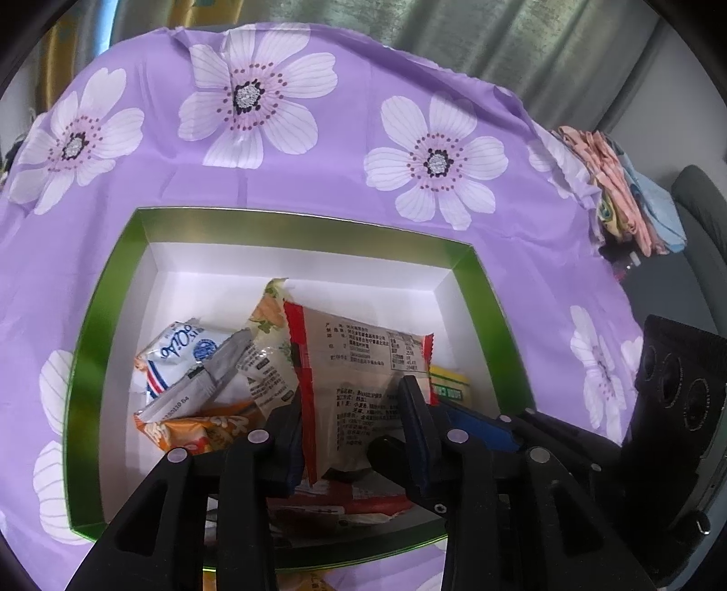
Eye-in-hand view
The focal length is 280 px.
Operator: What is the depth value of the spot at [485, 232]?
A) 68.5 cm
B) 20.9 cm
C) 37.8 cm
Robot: C)
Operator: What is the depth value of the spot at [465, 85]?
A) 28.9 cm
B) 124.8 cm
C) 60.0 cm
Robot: A)
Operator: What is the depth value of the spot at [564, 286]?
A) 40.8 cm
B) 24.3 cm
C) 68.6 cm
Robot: A)
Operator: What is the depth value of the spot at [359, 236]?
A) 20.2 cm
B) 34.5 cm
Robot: A)
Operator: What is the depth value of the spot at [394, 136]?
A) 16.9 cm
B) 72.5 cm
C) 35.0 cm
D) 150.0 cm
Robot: C)
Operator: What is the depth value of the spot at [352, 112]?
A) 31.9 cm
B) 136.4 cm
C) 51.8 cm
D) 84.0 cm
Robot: A)
